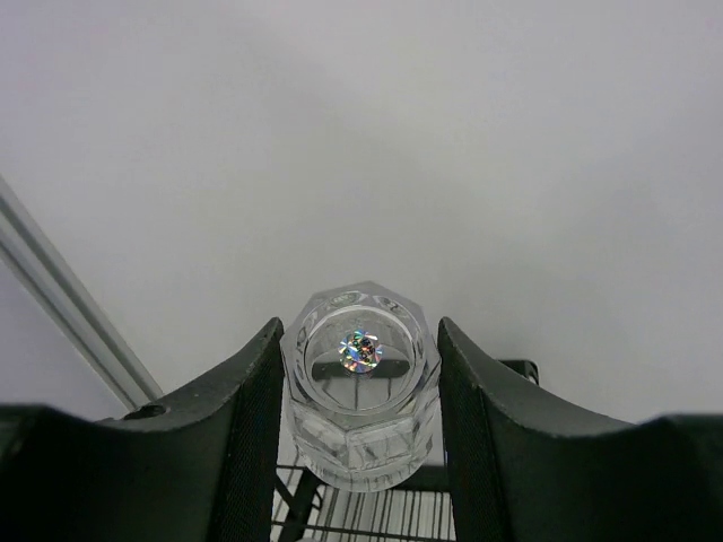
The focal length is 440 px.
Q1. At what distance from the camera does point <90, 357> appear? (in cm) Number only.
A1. 47.5

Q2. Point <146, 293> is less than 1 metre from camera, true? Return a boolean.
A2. True

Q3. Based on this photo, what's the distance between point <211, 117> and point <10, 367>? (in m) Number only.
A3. 0.313

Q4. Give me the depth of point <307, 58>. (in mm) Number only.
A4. 268

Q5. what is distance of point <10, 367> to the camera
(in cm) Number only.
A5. 40.7

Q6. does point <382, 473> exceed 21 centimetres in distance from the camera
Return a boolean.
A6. False

